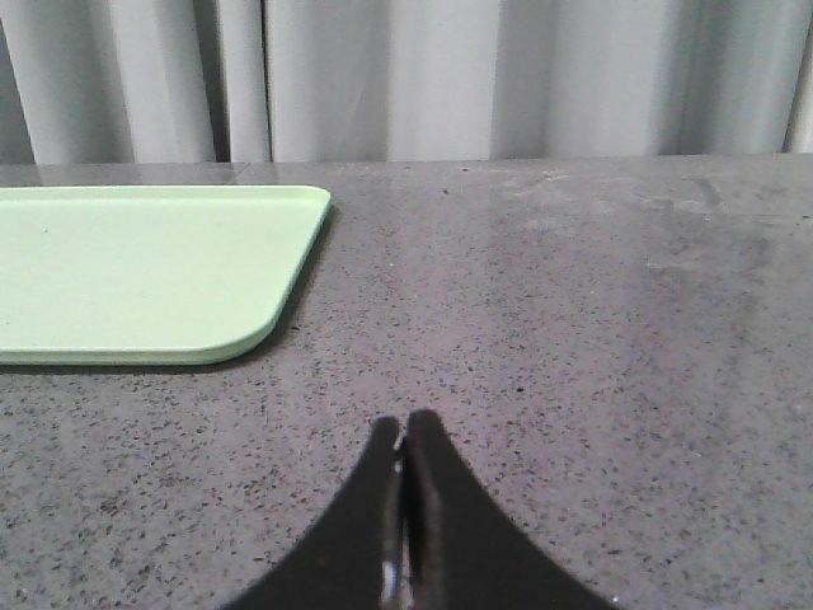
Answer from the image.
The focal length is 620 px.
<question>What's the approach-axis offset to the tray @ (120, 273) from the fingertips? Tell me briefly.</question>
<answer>27.4 centimeters or so.</answer>
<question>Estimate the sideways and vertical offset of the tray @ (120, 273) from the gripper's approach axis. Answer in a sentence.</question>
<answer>The gripper should go 18.2 centimeters left and 5.8 centimeters down.</answer>
